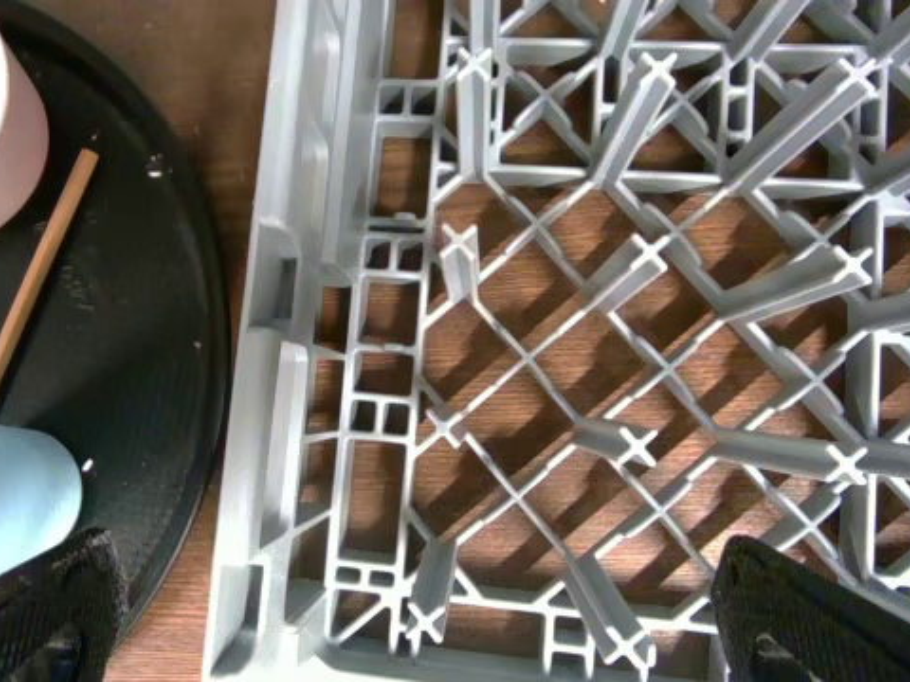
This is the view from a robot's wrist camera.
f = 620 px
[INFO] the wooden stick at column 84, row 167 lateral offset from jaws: Left: 0.15 meters
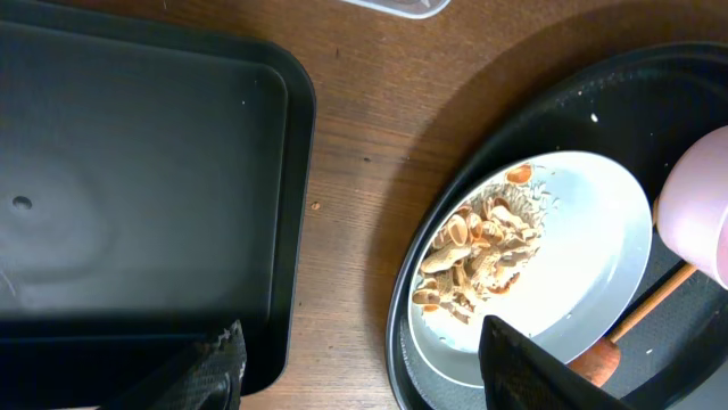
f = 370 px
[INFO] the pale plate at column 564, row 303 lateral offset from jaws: Right: 0.16 meters
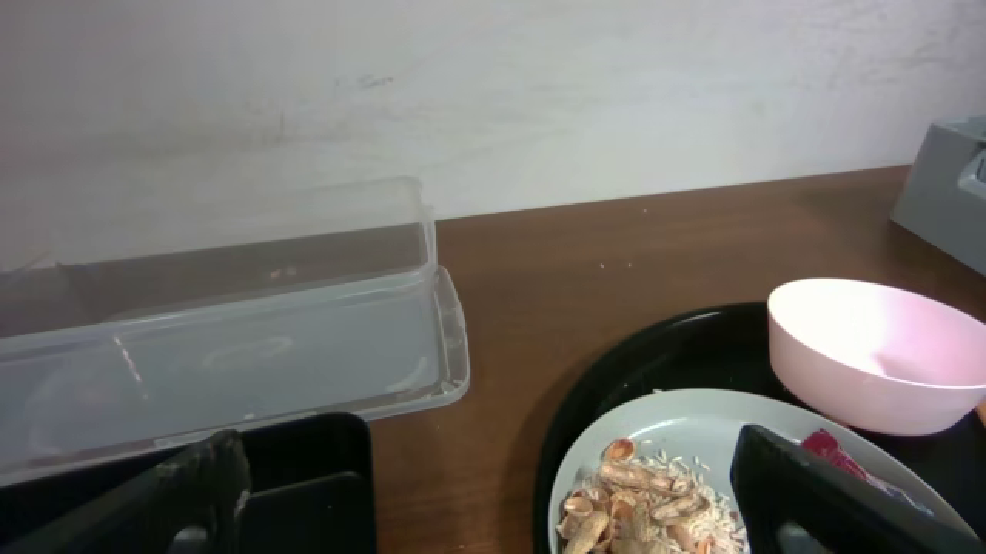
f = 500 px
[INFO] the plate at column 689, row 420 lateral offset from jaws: Right: 0.12 meters
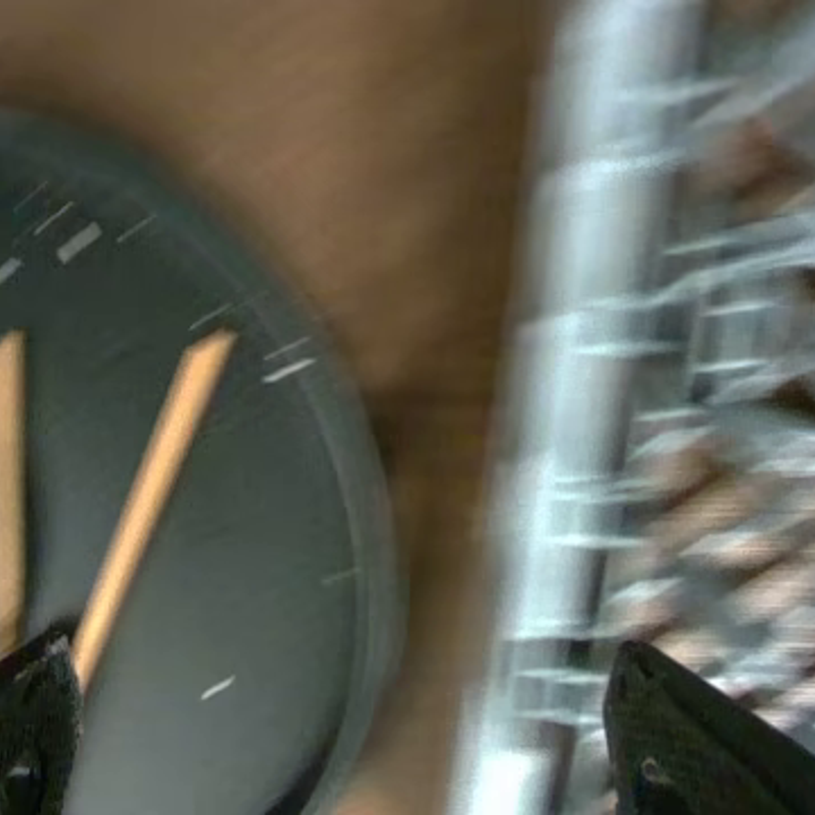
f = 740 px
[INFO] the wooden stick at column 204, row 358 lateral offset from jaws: Left: 0.05 meters
